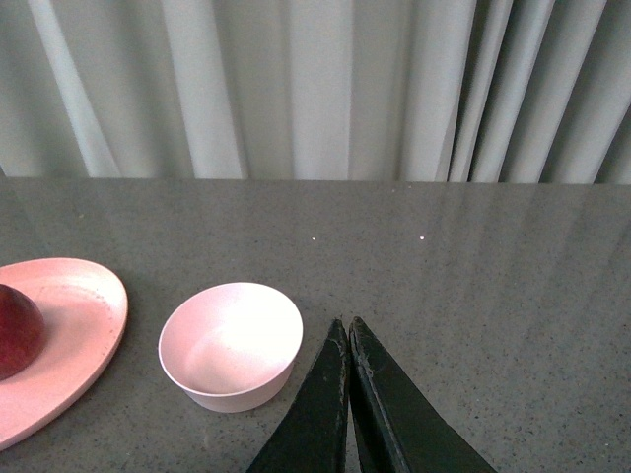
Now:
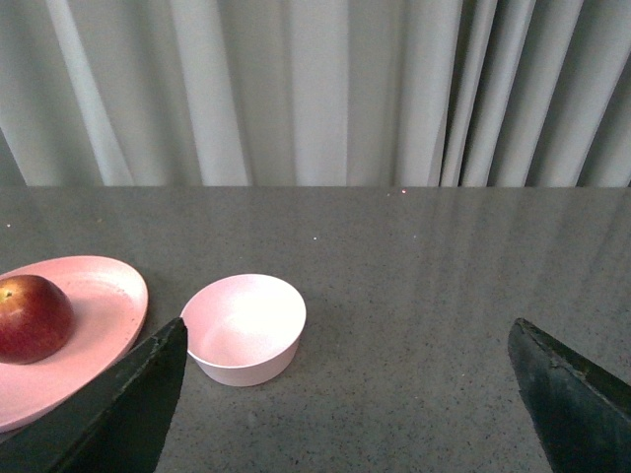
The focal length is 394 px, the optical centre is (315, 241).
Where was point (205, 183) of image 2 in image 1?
[197, 176]
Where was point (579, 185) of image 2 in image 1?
[597, 182]
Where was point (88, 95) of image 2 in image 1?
[68, 79]
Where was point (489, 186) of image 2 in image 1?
[501, 182]
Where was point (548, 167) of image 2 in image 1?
[565, 162]
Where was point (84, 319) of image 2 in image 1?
[57, 331]
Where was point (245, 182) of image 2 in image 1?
[240, 175]
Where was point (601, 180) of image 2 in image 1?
[622, 177]
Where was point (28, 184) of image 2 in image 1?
[6, 175]
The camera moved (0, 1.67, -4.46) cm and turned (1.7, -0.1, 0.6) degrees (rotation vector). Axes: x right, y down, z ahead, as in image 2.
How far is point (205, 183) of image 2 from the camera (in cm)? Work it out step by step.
In image 1: (197, 176)
Lens distortion: small
With the camera's turn undone = (197, 176) rotated by (-1.7, 0.1, -0.6) degrees = (198, 189)
Parallax in x = 198 - 205 = -7 px, too small to triangulate
Depth ≈ 74.0 cm
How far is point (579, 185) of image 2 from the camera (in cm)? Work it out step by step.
In image 1: (597, 182)
Lens distortion: small
With the camera's turn undone = (597, 182) rotated by (-1.7, 0.1, -0.6) degrees = (596, 191)
Parallax in x = 596 - 579 = 17 px
Pixels from centre = 596 - 315 = 281 px
Depth = (focal length * move right - pixels from centre * move ahead) / parallax = (394 * 0 - 281 * (-4.46)) / 17 = (0 - (-1253.26)) / 17 = 1253.26 / 17 = 73.7 cm
